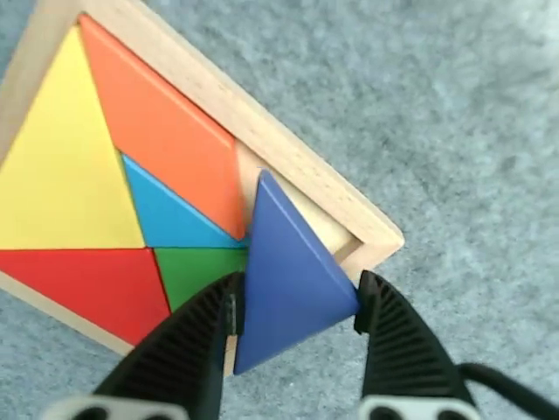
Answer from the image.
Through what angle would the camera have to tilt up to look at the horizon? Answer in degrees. 58
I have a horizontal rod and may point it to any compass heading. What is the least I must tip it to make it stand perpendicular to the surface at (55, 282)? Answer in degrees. 89
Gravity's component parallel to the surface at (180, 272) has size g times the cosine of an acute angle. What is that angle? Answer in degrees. 87
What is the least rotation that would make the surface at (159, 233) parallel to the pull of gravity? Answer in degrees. 89
